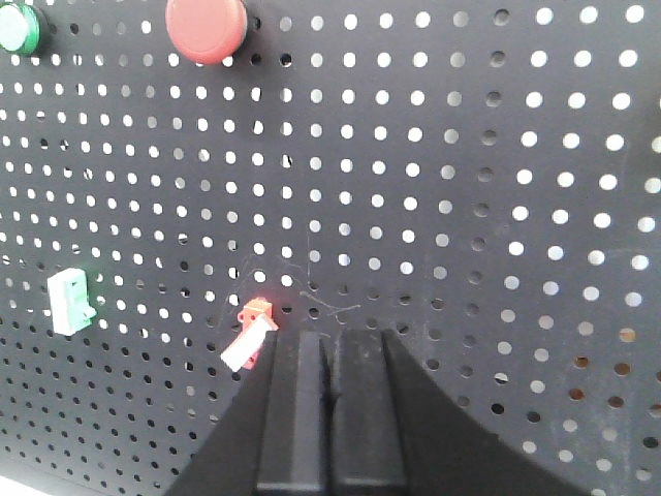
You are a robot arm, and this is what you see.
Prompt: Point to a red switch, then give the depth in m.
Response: (250,339), 0.27 meters

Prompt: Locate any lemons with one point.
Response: No lemons in view, so I can't say.

